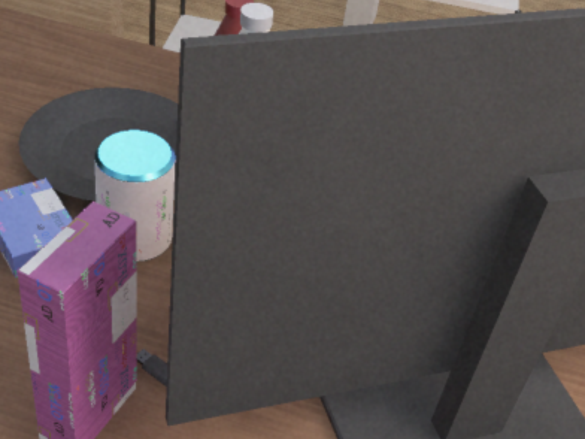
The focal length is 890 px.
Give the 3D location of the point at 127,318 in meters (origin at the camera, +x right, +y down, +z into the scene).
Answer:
(-0.127, 0.077, 0.678)

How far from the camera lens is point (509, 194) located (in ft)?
1.923

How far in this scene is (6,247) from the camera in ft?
2.691

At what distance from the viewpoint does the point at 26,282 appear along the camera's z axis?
578 mm

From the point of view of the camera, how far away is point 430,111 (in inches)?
20.15

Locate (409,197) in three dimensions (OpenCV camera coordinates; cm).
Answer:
(7.3, -1.3, 55.7)

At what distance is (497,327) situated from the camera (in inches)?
25.26

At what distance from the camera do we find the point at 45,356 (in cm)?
62.2

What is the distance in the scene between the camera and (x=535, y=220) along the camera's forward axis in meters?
0.576

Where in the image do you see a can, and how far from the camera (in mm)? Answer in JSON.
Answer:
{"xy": [139, 187], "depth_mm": 797}

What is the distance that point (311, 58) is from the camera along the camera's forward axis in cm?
45.9
